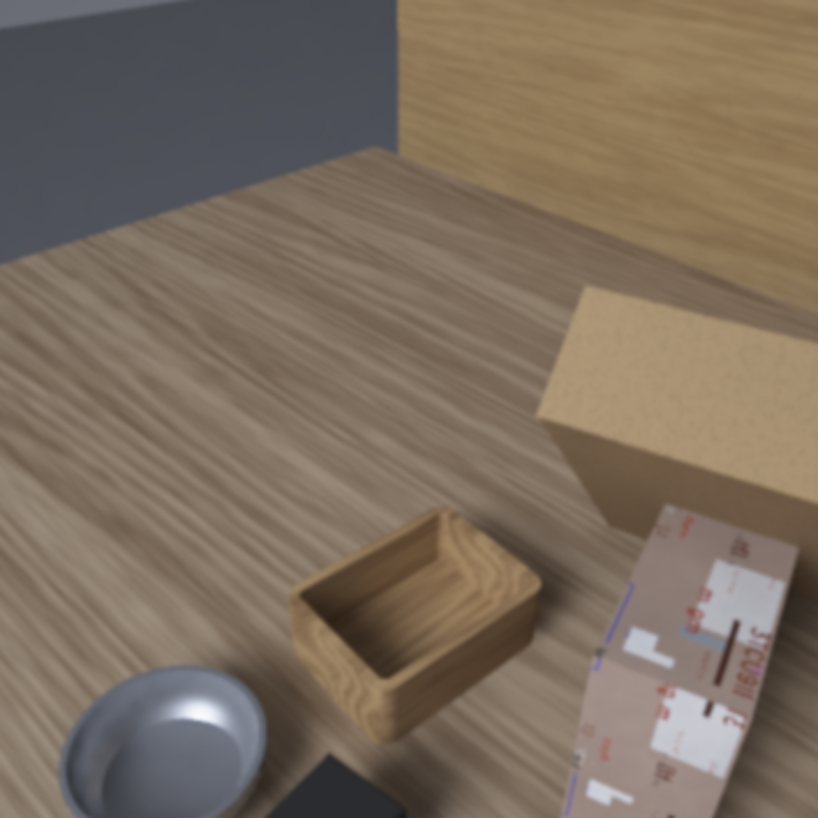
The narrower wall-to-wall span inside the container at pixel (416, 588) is 0.065 meters.
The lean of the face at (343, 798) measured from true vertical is 90°.
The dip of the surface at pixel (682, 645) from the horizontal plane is 0°.
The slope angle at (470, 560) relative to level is 90°.
